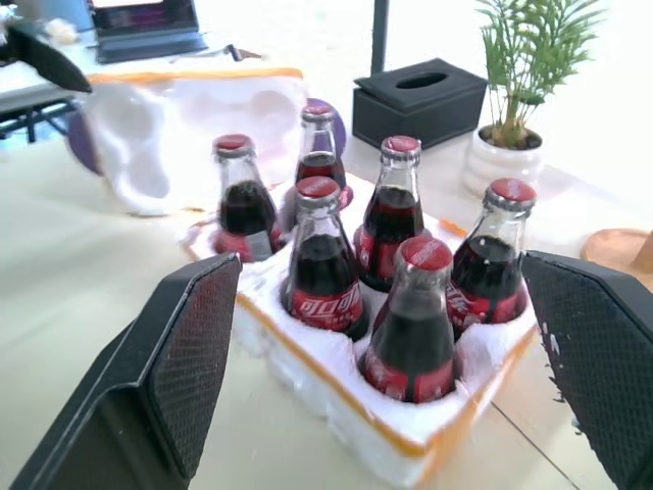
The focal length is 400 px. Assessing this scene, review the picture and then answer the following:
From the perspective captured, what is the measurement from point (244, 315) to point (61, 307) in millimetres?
248

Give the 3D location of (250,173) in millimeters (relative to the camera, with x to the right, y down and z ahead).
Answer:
(-54, -55, 308)

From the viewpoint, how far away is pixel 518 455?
0.292m

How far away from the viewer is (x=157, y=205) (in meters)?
0.512

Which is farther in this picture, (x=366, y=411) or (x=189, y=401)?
(x=366, y=411)

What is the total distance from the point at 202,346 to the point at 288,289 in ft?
0.649

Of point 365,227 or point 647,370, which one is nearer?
point 647,370

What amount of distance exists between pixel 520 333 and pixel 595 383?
19.9 centimetres

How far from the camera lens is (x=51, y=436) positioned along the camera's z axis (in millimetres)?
51

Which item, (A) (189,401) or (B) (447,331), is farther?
(B) (447,331)

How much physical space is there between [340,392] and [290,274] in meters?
0.080

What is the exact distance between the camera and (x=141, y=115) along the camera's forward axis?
44.3 centimetres

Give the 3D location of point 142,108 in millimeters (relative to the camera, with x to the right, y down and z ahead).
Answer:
(-196, -149, 438)

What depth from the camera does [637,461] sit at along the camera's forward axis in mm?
66

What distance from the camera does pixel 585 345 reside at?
75 millimetres

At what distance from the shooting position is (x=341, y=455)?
29.0 cm

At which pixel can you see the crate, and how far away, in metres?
(398, 430), 0.211 metres

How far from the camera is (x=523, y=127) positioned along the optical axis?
0.542 metres
